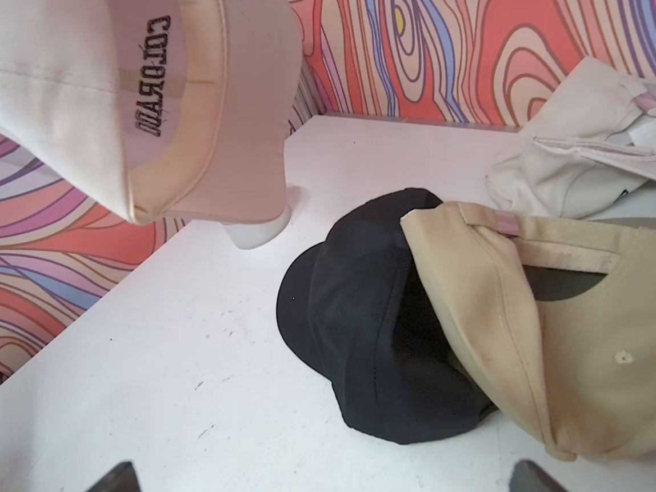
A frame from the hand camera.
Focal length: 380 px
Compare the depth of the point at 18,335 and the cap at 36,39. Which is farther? the point at 18,335
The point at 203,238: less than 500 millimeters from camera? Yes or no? no
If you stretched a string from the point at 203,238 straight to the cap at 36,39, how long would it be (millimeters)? about 489 millimeters
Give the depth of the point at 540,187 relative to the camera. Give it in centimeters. about 33.9 centimeters
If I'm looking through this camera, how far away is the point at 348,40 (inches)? about 26.3 inches
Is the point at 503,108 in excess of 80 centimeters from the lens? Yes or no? no
